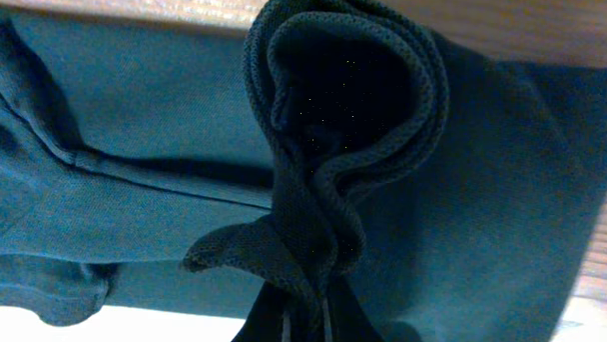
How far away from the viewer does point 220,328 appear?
0.19 metres

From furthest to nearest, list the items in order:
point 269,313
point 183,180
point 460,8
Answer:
1. point 183,180
2. point 460,8
3. point 269,313

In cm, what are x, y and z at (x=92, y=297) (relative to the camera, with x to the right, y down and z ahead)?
(-11.9, 7.1, 18.2)

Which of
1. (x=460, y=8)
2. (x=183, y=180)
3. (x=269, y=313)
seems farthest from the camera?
(x=183, y=180)

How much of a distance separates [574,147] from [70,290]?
10.38 inches

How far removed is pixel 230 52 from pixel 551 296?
20.6cm

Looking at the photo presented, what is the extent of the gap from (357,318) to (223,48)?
116 mm

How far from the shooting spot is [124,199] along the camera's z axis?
15.8cm

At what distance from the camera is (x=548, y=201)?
0.15m

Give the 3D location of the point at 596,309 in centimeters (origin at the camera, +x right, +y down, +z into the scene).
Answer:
(16.5, 7.8, 18.0)

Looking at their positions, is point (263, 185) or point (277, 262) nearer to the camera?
point (277, 262)

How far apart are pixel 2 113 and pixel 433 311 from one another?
231 millimetres

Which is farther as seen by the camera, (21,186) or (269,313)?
(21,186)

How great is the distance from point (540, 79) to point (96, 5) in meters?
0.19

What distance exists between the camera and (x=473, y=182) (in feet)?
0.49

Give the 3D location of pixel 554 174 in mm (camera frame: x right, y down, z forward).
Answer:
(114, 2, 145)

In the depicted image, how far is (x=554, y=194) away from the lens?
14.9 cm

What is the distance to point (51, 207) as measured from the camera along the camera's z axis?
15.9cm

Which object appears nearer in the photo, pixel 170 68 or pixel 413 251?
pixel 170 68

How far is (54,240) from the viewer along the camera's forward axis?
0.17 meters

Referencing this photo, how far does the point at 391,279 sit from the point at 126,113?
15.0 cm

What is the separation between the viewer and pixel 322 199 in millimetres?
92

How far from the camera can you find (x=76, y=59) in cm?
13.7
